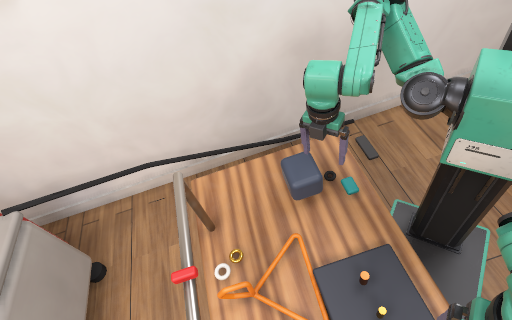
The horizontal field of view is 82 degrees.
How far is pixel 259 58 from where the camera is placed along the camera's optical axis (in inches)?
63.60

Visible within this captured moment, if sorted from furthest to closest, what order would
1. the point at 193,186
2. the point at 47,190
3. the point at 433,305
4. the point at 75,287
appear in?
1. the point at 47,190
2. the point at 75,287
3. the point at 193,186
4. the point at 433,305

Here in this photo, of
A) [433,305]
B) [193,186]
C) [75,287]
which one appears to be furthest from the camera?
[75,287]

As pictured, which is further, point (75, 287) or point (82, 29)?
point (75, 287)

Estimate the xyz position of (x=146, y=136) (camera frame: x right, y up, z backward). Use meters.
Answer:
(-0.665, 0.143, -1.807)

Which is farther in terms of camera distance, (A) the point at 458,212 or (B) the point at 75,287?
(B) the point at 75,287

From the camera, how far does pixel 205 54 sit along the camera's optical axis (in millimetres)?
1520

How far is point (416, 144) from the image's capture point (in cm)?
192.7

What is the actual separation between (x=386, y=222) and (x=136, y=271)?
1.494 meters

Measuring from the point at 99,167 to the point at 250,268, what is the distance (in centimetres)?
145.3

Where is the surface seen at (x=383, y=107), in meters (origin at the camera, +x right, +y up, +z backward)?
(0.914, 0.376, -2.134)

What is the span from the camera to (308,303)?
76.6cm

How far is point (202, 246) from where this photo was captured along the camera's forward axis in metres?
0.923

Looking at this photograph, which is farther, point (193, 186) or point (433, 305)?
point (193, 186)

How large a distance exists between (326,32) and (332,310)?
1387 mm

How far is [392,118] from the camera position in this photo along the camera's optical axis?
6.889ft

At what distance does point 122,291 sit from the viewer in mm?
1705

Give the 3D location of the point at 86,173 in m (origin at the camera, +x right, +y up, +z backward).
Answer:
(-1.083, -0.086, -1.901)

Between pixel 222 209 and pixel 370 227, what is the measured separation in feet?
1.516

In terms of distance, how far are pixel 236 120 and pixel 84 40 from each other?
0.902 m

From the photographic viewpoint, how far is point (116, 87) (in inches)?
60.15

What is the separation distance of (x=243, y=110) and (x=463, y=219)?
124.8cm

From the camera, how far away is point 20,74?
1.363 meters
